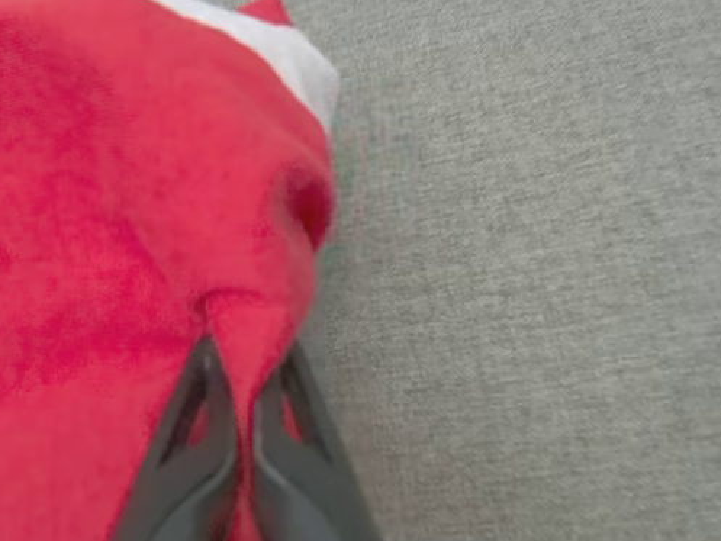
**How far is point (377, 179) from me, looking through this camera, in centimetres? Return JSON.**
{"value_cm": 16.2}

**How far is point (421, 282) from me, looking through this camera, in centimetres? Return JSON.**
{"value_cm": 15.0}

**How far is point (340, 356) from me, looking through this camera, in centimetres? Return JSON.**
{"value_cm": 14.5}

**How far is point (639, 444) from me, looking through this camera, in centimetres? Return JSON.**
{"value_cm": 13.1}

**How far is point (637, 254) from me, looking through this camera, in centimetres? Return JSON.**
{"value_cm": 14.5}

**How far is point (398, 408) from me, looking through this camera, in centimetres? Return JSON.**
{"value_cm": 14.0}

